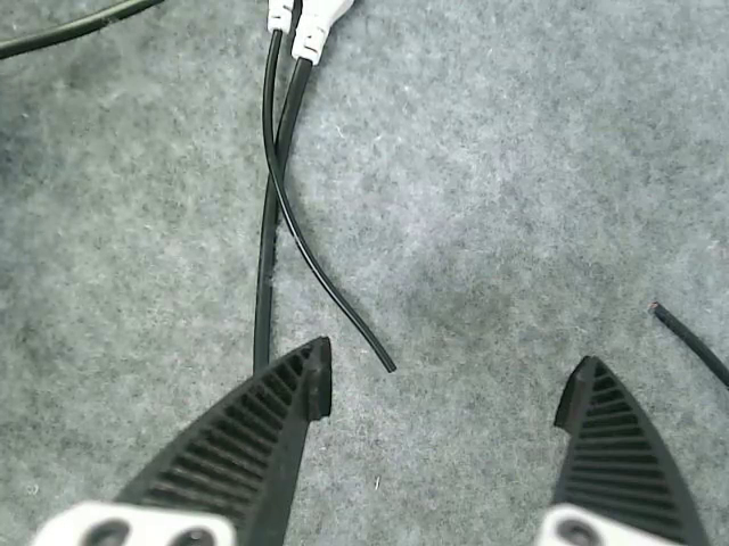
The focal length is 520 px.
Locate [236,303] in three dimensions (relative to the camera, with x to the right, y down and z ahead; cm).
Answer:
(-4.3, 1.3, 18.3)

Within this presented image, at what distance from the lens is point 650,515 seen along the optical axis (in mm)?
76

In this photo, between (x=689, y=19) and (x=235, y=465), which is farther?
(x=689, y=19)

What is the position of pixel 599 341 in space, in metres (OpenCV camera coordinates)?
(0.089, 0.028, 0.193)

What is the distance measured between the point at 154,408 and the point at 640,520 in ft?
0.504

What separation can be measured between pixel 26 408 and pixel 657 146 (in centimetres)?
24.7

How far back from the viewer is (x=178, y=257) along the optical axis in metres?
0.182

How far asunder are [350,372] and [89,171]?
116mm

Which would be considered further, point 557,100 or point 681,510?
point 557,100

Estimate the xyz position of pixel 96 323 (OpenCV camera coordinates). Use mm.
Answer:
(-91, 19, 179)

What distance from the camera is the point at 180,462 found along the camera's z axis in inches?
3.27

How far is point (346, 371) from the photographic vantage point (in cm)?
18.5

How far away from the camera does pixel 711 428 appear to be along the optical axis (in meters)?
0.194

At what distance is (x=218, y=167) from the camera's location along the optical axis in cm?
18.4

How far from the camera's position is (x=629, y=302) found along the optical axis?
0.194 m

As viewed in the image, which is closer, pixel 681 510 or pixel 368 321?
pixel 681 510

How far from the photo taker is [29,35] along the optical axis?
0.574 ft

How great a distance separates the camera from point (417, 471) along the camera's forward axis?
0.611 ft

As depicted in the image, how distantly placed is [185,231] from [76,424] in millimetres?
75

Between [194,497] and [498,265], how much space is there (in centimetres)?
14.1

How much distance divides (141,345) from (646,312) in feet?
0.603
